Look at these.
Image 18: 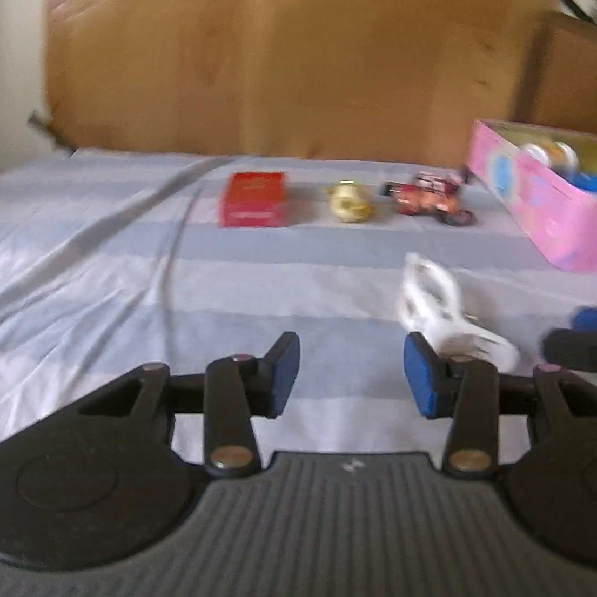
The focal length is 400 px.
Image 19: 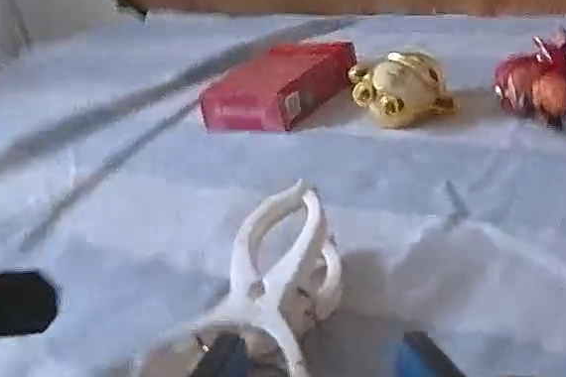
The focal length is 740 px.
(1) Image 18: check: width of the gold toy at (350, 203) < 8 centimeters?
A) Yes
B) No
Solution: A
